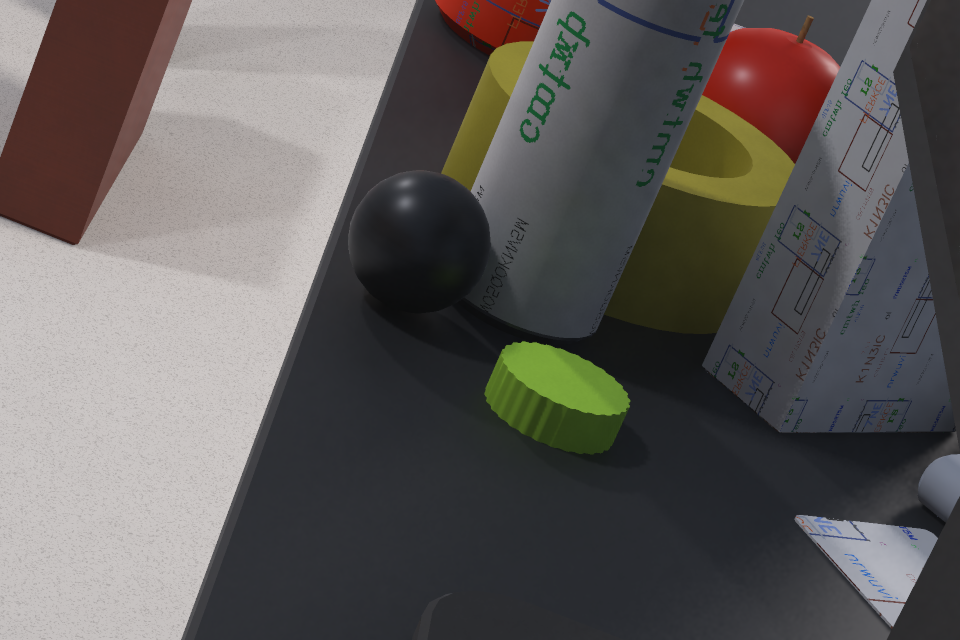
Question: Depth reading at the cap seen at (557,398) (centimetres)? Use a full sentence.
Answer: The z-distance from the camera to the cap seen at (557,398) is 90.3 cm.

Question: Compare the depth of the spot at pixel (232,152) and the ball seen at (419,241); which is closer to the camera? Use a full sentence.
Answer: Of the spot at pixel (232,152) and the ball seen at (419,241), the camera is closer to the ball seen at (419,241).

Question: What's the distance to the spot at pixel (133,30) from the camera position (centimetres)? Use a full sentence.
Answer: The spot at pixel (133,30) lies at roughly 257.3 cm from the camera.

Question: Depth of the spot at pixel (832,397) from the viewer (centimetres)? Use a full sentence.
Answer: The estimated depth of the spot at pixel (832,397) from the camera is 98.6 cm.

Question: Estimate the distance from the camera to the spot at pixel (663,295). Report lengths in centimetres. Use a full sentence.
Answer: Judging by eye, the spot at pixel (663,295) is 101.3 cm from the camera.

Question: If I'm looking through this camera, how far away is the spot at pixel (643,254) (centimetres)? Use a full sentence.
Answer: From the lens, the spot at pixel (643,254) is about 100.5 cm away.

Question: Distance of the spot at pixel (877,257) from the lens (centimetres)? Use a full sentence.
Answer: The spot at pixel (877,257) appears at a camera distance of 96.0 cm.

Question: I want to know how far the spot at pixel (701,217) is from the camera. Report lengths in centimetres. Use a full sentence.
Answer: In this image, the depth of the spot at pixel (701,217) is roughly 100.3 cm.

